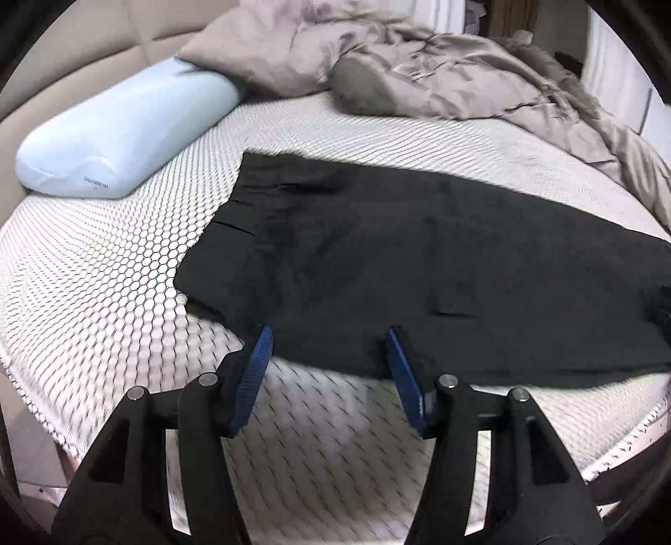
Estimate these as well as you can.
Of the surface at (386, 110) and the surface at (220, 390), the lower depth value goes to the surface at (220, 390).
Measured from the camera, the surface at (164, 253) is 21.3 centimetres away.
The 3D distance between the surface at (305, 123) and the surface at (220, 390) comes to 46.0 centimetres.
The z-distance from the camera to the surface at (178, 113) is 34.2 centimetres.
